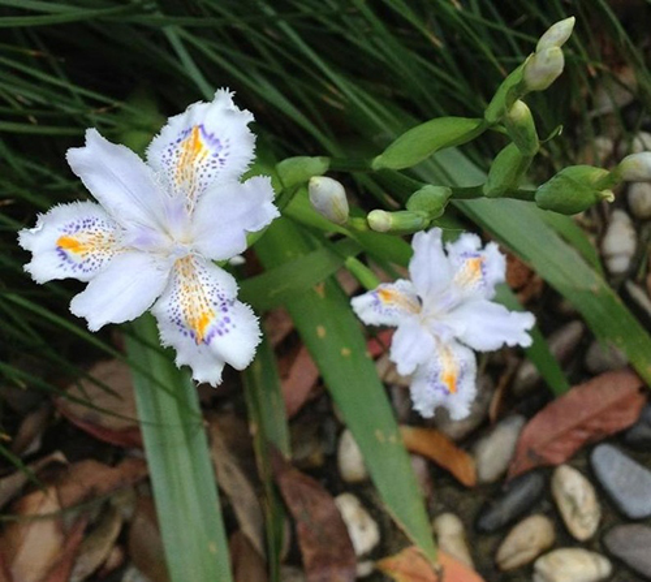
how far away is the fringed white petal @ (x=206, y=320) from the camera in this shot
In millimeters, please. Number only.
327
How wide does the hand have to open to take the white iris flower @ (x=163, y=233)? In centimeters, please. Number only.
5.3
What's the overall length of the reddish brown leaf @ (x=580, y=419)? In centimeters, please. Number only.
4.6
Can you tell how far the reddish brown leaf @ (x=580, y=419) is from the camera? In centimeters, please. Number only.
44.1
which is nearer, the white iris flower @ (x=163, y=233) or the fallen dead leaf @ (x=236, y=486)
white iris flower
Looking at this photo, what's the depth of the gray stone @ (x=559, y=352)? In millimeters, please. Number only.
452
